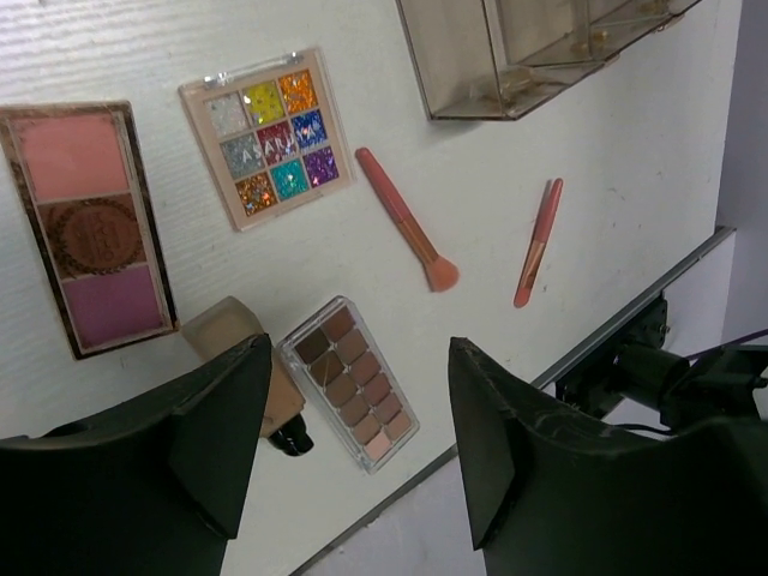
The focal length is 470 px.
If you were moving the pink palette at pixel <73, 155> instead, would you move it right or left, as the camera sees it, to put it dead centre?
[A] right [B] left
[A] right
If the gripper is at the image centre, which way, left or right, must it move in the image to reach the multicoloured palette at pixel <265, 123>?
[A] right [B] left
[B] left
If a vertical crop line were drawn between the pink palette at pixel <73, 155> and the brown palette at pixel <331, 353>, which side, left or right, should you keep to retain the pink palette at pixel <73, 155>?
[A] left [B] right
[A] left
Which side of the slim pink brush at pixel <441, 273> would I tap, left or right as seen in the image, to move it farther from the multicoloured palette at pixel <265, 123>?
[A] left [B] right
[A] left
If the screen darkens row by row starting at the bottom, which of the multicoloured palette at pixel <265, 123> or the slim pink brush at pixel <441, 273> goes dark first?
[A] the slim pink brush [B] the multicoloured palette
[A] the slim pink brush
